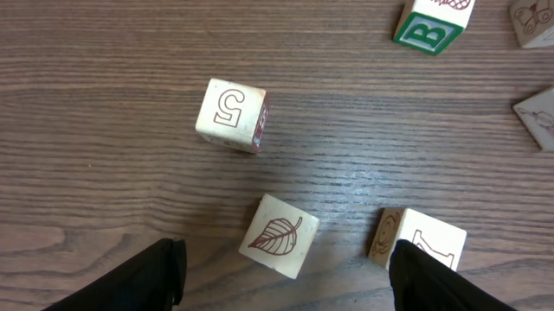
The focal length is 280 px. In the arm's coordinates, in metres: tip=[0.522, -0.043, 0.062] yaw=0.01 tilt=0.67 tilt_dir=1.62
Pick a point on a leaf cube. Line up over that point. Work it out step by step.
Leaf cube: at (279, 235)
Going straight down, the gripper lands at: (278, 244)
Offset right in the image ≈ 0.000 m
Offset up in the image ≈ 0.005 m
Image right, in the arm's axes = (cos(yaw), sin(yaw)) = (cos(0.01), sin(0.01)) = (1.000, 0.010)
Image up, in the arm's axes = (-sin(yaw), cos(yaw)) = (-0.010, 1.000)
Move = offset right * image right + offset up * image up = 0.000 * (1.000, 0.010) + 0.005 * (-0.010, 1.000) = (0.000, 0.005) m
Goal = tip + move = (0.522, -0.043) + (0.000, 0.005) = (0.522, -0.038) m
Distance to move = sqrt(0.000^2 + 0.005^2) = 0.005 m
Lined up already (within 0.02 m)? 0.005 < 0.02, so yes
